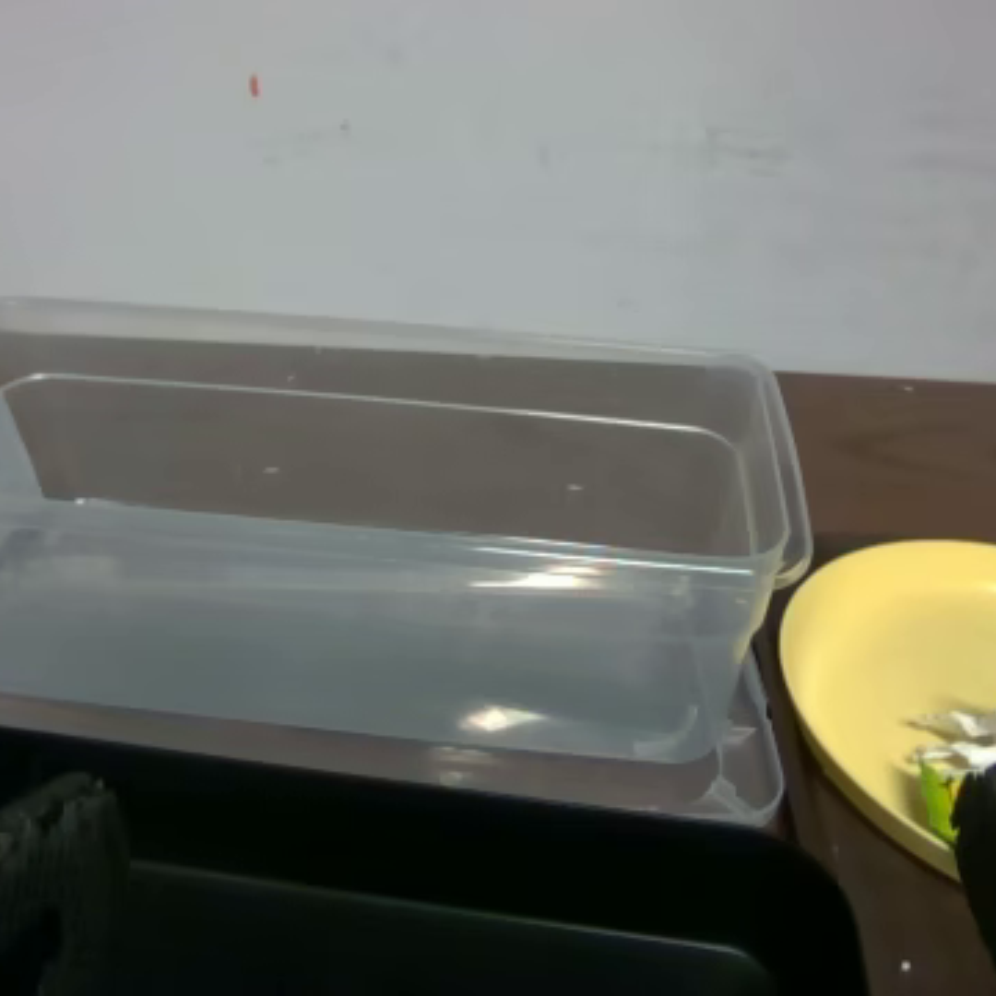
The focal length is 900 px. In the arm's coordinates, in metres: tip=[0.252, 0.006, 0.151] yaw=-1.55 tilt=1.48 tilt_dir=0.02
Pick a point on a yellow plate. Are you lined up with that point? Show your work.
Yellow plate: pixel (925, 621)
Spot straight below the gripper: below the image
Error right in the image ≈ 0.173 m
Error up in the image ≈ 0.233 m
Image right, in the arm's axes = (cos(yaw), sin(yaw)) = (cos(-1.55), sin(-1.55)) = (0.021, -1.000)
Image up, in the arm's axes = (-sin(yaw), cos(yaw)) = (1.000, 0.021)
Move = error right × image right + error up × image up = 0.173 × (0.021, -1.000) + 0.233 × (1.000, 0.021) = (0.237, -0.168) m
Goal = tip + move = (0.252, 0.006) + (0.237, -0.168) = (0.489, -0.162) m
Distance to move = √(0.237² + (-0.168)²) = 0.291 m
Lined up (within 0.02 m)? 0.291 ≥ 0.02, so no
